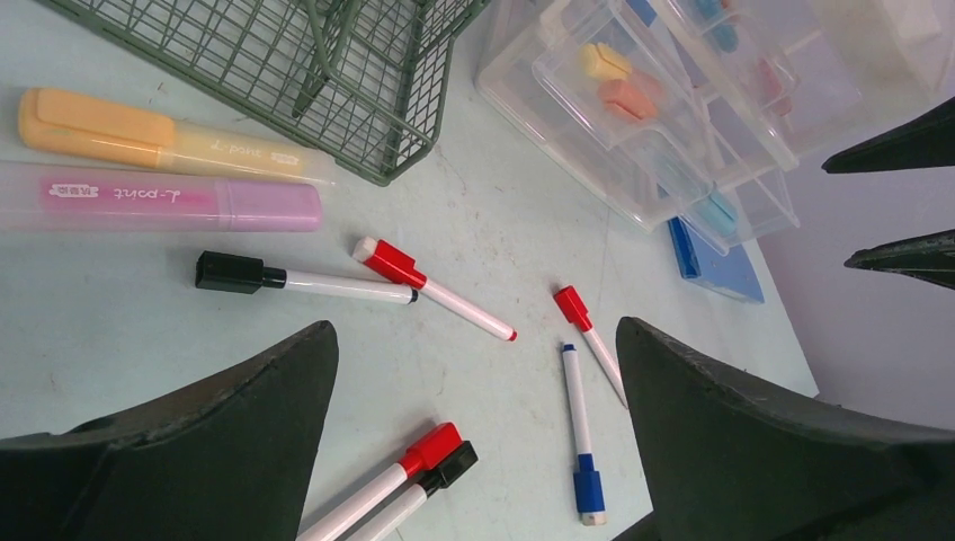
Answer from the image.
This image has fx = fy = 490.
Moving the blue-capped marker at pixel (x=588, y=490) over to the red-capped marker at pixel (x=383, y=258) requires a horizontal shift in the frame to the left.
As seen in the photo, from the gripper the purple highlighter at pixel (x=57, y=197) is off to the left.
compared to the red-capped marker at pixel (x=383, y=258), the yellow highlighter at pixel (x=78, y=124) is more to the left in this shot.
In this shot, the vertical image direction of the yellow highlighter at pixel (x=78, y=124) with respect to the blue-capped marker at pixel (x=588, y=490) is up.
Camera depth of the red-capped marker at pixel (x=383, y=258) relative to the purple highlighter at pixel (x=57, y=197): farther.
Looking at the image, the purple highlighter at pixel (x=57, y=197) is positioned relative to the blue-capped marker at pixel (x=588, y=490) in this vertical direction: up.
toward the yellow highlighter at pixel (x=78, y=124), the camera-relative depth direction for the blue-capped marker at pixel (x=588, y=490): closer
